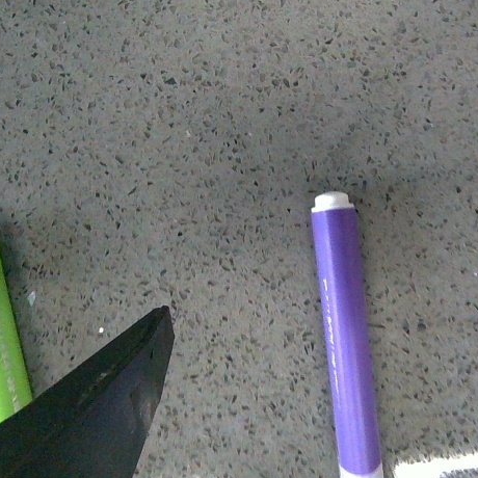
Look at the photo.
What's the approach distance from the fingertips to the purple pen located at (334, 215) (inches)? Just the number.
1.9
